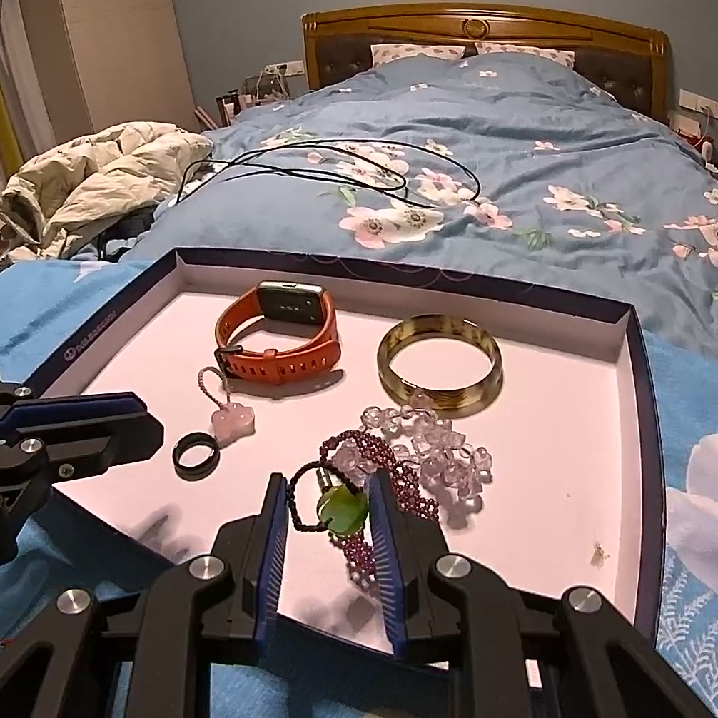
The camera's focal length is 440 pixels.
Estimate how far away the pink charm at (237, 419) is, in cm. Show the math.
Actual size ≈ 2.2 cm
Edge pixels: (211, 431), (253, 412)
Size in the image = sqrt((253 - 211)^2 + (431 - 412)^2) = 46 px
Depth = focal length * actual size / size in the image = 440 * 2.2 / 46 = 21.0 cm
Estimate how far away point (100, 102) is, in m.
1.830
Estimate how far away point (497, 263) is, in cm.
43.0
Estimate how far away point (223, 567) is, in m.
0.078
